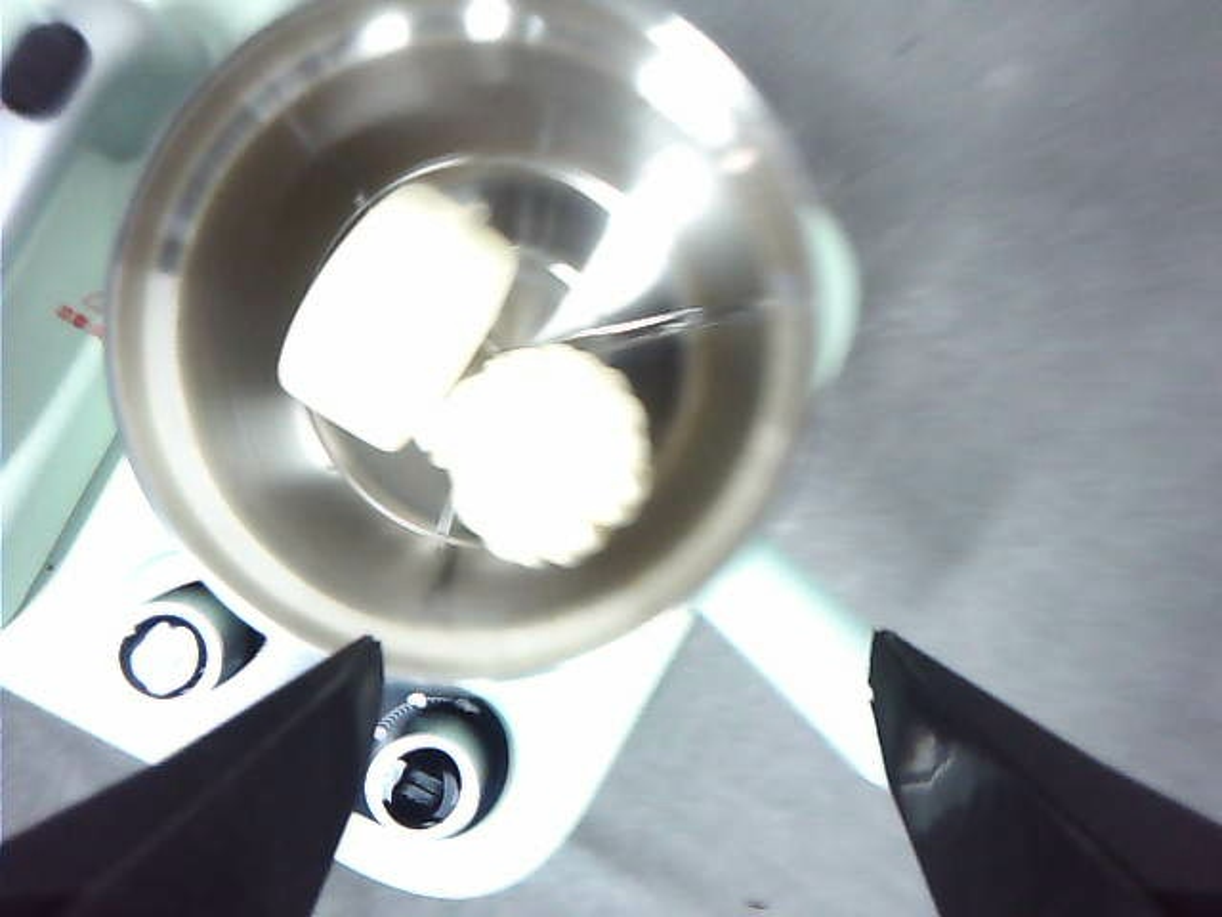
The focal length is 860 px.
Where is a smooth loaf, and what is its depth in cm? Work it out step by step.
Pixel: (396, 316)
Edge pixels: (326, 420), (470, 203)
Size in pixels = √((470 - 326)² + (420 - 203)²) = 260 px
Actual size ≈ 6.3 cm
Depth = focal length × actual size / size in pixels = 860 × 6.3 / 260 = 20.8 cm
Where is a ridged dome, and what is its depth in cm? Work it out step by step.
Pixel: (545, 455)
Edge pixels: (460, 522), (627, 383)
Size in pixels = √((627 - 460)² + (522 - 383)²) = 217 px
Actual size ≈ 5.4 cm
Depth = focal length × actual size / size in pixels = 860 × 5.4 / 217 = 21.4 cm
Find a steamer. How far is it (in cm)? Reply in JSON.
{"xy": [210, 476], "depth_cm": 19.2}
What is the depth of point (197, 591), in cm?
25.5
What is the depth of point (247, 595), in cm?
18.9
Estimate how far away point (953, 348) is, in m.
0.335
